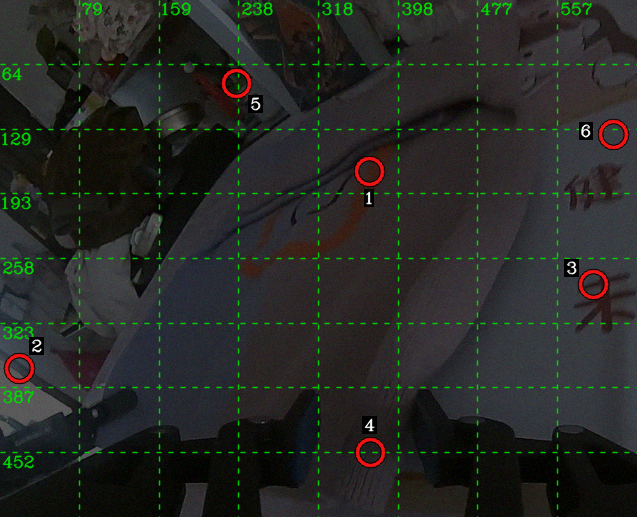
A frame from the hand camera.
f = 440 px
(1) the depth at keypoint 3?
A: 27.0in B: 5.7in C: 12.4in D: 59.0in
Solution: B
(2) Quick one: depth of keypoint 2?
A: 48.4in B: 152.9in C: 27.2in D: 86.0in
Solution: D
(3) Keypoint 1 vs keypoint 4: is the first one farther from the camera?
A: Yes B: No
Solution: A
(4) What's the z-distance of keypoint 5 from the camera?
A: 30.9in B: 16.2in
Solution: A
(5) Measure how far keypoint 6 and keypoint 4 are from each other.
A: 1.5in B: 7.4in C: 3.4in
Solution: B
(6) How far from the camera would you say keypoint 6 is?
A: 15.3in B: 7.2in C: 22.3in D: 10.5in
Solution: B
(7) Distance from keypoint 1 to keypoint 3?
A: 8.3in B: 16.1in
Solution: A
